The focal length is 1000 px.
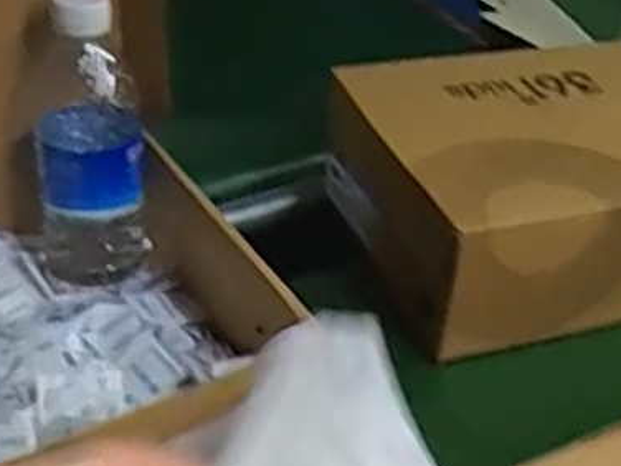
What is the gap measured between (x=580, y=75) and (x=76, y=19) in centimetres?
42.3

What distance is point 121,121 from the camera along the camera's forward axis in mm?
601

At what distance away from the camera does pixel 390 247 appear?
68.9 centimetres

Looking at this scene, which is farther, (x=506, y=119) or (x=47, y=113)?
(x=506, y=119)

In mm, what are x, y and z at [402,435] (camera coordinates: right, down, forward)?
(43, 95, 473)

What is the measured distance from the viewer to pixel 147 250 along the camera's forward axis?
63.5cm

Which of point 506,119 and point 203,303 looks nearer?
point 203,303

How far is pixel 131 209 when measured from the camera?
619 millimetres

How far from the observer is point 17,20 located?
23.04 inches

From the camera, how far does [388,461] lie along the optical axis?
0.461 meters

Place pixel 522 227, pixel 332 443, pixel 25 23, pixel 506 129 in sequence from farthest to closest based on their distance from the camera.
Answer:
pixel 506 129 → pixel 522 227 → pixel 25 23 → pixel 332 443

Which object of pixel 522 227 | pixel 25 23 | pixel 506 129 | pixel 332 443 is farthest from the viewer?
pixel 506 129

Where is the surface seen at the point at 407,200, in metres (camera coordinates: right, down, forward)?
(0.065, -0.022, 0.673)

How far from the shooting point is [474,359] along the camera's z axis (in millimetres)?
706

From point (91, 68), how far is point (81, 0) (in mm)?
42

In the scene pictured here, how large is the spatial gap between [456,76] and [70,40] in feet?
1.131

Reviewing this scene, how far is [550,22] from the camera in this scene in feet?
3.951

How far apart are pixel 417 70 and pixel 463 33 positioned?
0.353m

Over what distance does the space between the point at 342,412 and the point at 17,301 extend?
10.28 inches

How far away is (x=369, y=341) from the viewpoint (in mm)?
486

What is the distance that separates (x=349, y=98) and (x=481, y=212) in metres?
0.145

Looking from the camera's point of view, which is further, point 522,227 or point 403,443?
point 522,227

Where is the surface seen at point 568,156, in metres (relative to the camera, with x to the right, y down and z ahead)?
(0.185, -0.055, 0.709)
